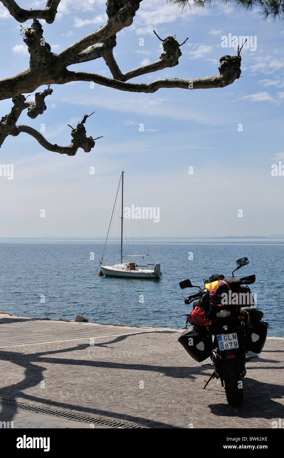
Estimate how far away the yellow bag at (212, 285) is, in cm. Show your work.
Edge pixels: (204, 286), (218, 282)
True span ≈ 17.5 cm
Span in the image = √((218 - 204)² + (286 - 282)²) = 15 px
Focal length ≈ 440 px
Depth = focal length × true span / span in the image = 440 × 17.5 / 15 = 513.3 cm
